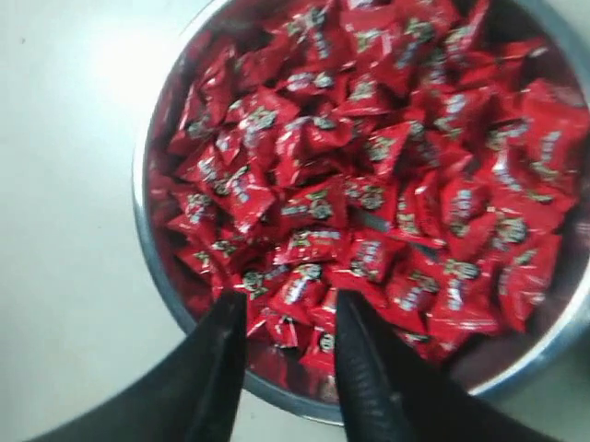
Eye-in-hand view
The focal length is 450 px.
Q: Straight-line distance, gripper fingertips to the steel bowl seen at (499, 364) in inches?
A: about 4.6 inches
